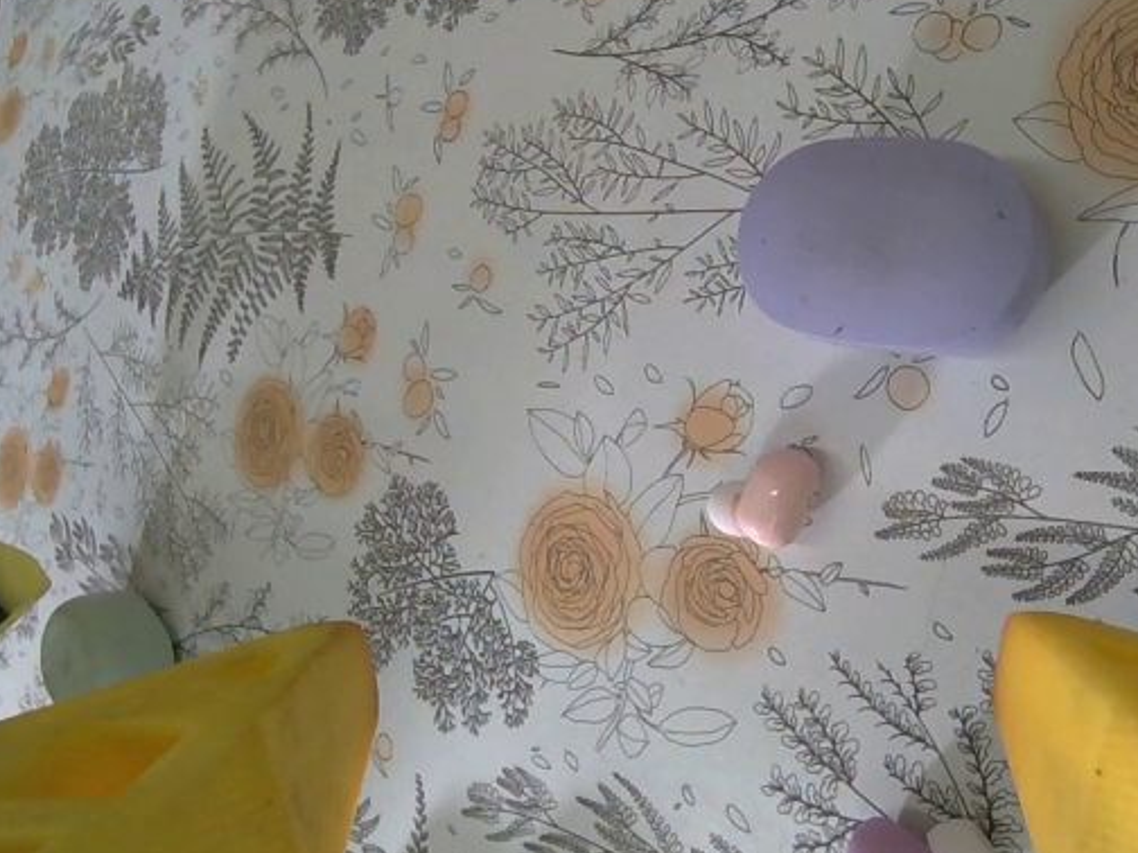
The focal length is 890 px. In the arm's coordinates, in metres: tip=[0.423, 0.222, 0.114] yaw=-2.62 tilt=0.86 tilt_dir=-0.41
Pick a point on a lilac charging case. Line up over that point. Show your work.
Lilac charging case: pixel (877, 242)
Spot straight below the gripper: (962, 592)
Error right in the image ≈ -0.002 m
Error up in the image ≈ 0.065 m
Image right, in the arm's axes = (cos(yaw), sin(yaw)) = (cos(-2.62), sin(-2.62)) = (-0.867, -0.498)
Image up, in the arm's axes = (-sin(yaw), cos(yaw)) = (0.498, -0.867)
Move = error right * image right + error up * image up = -0.002 * (-0.867, -0.498) + 0.065 * (0.498, -0.867) = (0.034, -0.055) m
Target = tip + move = (0.423, 0.222) + (0.034, -0.055) = (0.457, 0.167) m
Length of the move = sqrt(0.034^2 + (-0.055)^2) = 0.065 m
Already lined up (within 0.02 m)? 0.065 >= 0.02, so no
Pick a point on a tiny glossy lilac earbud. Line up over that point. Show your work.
Tiny glossy lilac earbud: pixel (766, 508)
Spot straight below the gripper: (962, 592)
Error right in the image ≈ -0.035 m
Error up in the image ≈ 0.017 m
Image right, in the arm's axes = (cos(yaw), sin(yaw)) = (cos(-2.62), sin(-2.62)) = (-0.867, -0.498)
Image up, in the arm's axes = (-sin(yaw), cos(yaw)) = (0.498, -0.867)
Move = error right * image right + error up * image up = -0.035 * (-0.867, -0.498) + 0.017 * (0.498, -0.867) = (0.039, 0.003) m
Target = tip + move = (0.423, 0.222) + (0.039, 0.003) = (0.462, 0.225) m
Length of the move = sqrt(0.039^2 + 0.003^2) = 0.039 m
Already lined up (within 0.02 m)? 0.039 >= 0.02, so no
